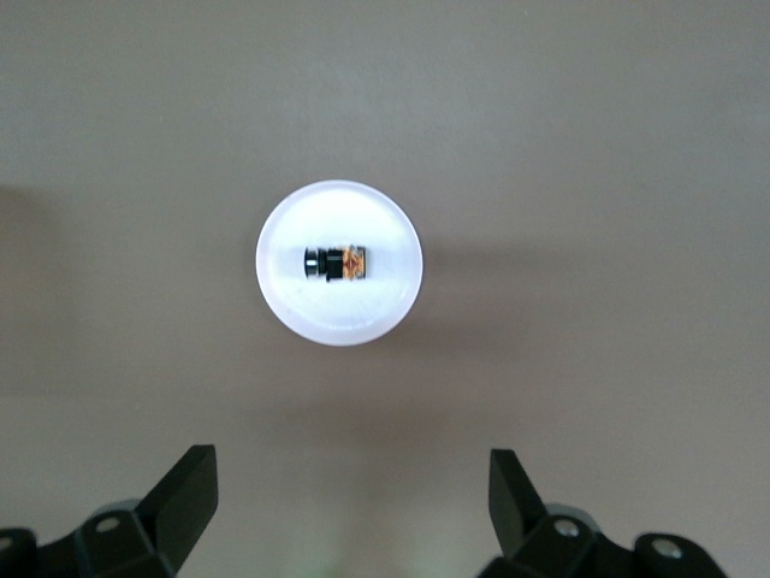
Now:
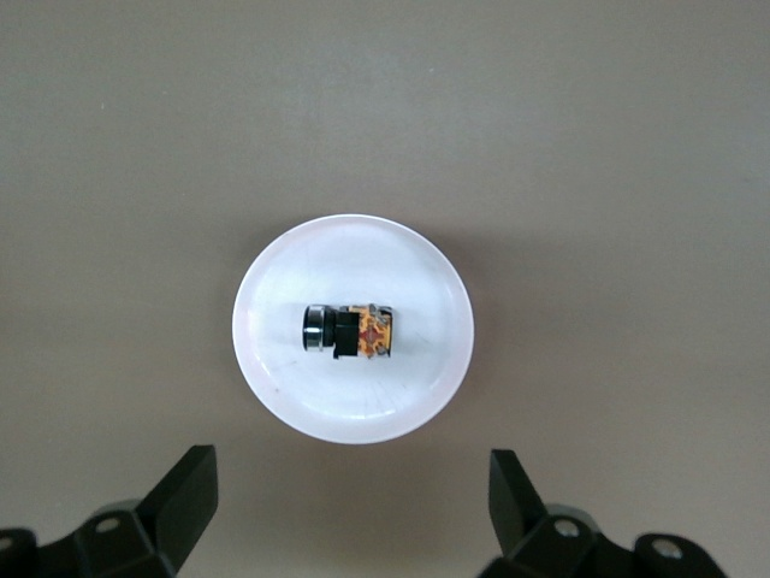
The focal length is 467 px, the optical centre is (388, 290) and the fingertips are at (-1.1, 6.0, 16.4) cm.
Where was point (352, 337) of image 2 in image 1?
[338, 265]
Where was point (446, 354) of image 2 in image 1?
[406, 278]
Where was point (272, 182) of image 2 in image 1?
[278, 163]
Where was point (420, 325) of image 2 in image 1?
[386, 259]
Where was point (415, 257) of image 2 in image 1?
[380, 210]
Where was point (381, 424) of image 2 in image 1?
[363, 331]
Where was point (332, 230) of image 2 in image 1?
[321, 193]
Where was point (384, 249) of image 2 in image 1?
[358, 206]
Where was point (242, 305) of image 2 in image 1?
[262, 250]
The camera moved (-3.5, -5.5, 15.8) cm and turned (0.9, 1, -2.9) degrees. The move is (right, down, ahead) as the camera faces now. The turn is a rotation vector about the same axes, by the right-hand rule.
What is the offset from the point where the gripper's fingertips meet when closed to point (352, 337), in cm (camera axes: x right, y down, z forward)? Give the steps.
In image 1: (338, 265)
Lens distortion: small
With the camera's turn undone = (338, 265) rotated by (-0.9, -1, 2.9) degrees = (331, 270)
Parallax in y = 270 - 337 = -67 px
Pixels from centre = 270 - 290 = -20 px
Depth = (focal length * move down - pixels from centre * move ahead) / parallax = (467 * (-5.5) - (-20) * 15.8) / (-67) = (-2568.5 - (-316)) / (-67) = -2252.5 / (-67) = 33.6 cm
Right of the camera = (x - centre x) * depth / focal length = (352 - 388) * 33.6 / 467 = -2.6 cm
Down from the camera = (y - centre y) * depth / focal length = (337 - 290) * 33.6 / 467 = 3.4 cm
From the fingertips = (right, down, depth) - fingertips = (-2.6, 3.4, 33.6) - (-1.1, 6.0, 16.4) = (-1.5, -2.6, 17.2) cm
Between the fingers? no
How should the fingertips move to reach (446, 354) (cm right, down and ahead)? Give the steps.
In image 1: (406, 278)
Lens distortion: small
With the camera's turn undone = (406, 278) rotated by (-0.9, -1, 2.9) degrees = (398, 286)
Parallax in y = 286 - 354 = -68 px
Pixels from centre = 286 - 290 = -4 px
Depth = (focal length * move down - pixels from centre * move ahead) / parallax = (467 * (-5.5) - (-4) * 15.8) / (-68) = (-2568.5 - (-63.2)) / (-68) = -2505.3 / (-68) = 36.8 cm
Right of the camera = (x - centre x) * depth / focal length = (446 - 388) * 36.8 / 467 = 4.6 cm
Down from the camera = (y - centre y) * depth / focal length = (354 - 290) * 36.8 / 467 = 5.0 cm
From the fingertips = (right, down, depth) - fingertips = (4.6, 5.0, 36.8) - (-1.1, 6.0, 16.4) = (5.7, -1.0, 20.4) cm
Between the fingers? no
